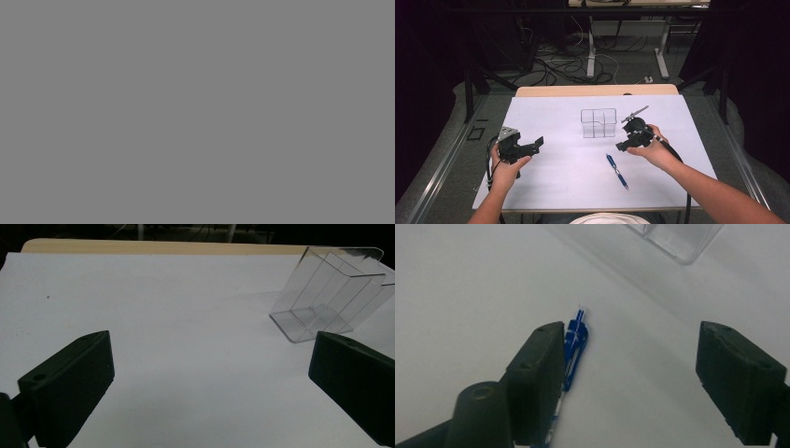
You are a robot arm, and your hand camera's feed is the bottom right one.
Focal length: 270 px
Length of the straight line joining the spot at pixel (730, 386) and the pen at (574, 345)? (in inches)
5.3 inches.

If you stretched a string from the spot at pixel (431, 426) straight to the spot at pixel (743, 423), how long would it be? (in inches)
8.6 inches.

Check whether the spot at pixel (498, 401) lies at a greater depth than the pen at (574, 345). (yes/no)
No.

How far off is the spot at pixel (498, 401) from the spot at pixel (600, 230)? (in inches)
7.4 inches.

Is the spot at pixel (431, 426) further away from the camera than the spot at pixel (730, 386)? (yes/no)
Yes.

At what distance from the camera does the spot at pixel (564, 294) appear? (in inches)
8.5 inches.

